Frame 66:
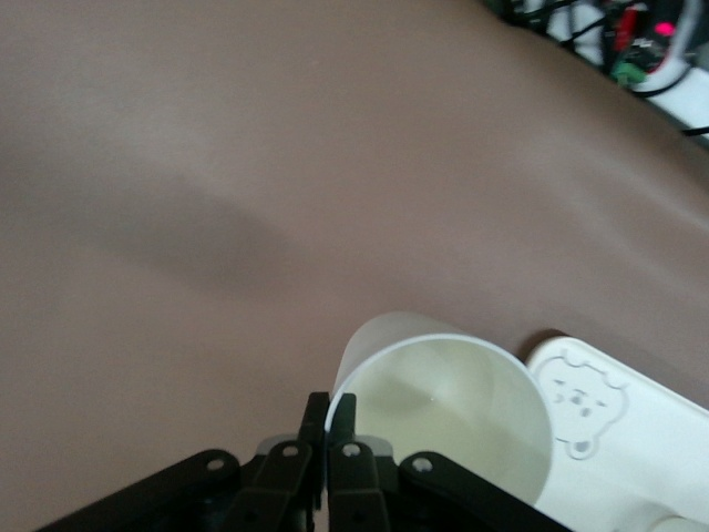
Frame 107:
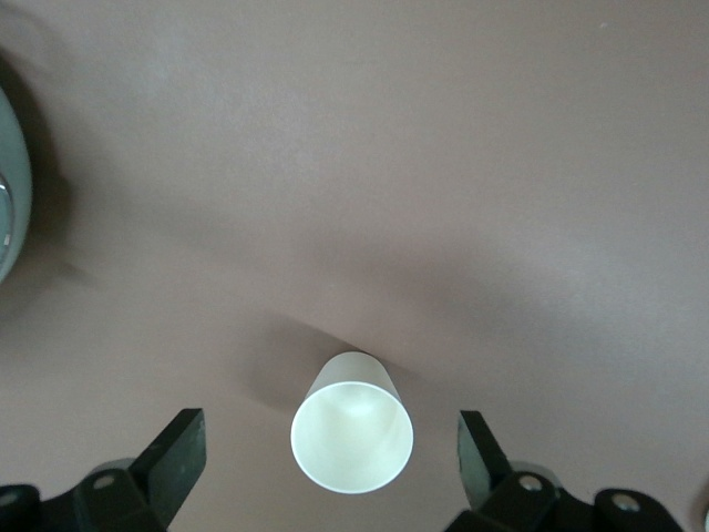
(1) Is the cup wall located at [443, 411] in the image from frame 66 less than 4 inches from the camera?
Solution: Nope.
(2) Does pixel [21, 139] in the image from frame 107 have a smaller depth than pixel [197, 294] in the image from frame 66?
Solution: Yep.
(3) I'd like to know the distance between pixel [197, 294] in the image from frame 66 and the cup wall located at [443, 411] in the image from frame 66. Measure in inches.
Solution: 9.4 inches.
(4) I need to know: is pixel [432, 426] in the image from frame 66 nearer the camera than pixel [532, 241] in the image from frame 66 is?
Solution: Yep.
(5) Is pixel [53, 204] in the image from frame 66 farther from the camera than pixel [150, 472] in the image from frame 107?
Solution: Yep.
